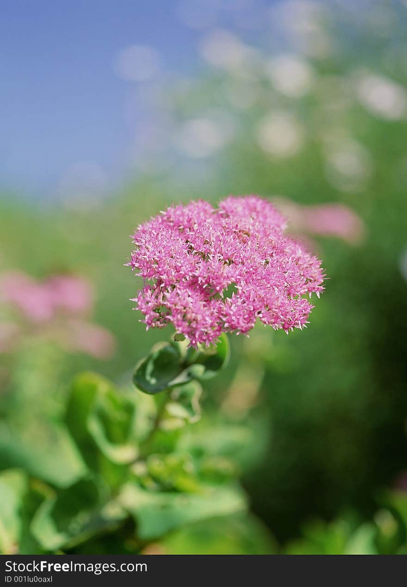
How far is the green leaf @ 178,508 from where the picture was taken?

0.467 meters.

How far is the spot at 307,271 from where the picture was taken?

0.363 meters.

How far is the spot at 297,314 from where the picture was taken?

0.347 meters.

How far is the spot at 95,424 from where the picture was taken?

0.470 meters.

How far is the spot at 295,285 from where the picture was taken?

0.357 meters.

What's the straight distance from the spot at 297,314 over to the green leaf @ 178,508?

Around 0.172 meters.

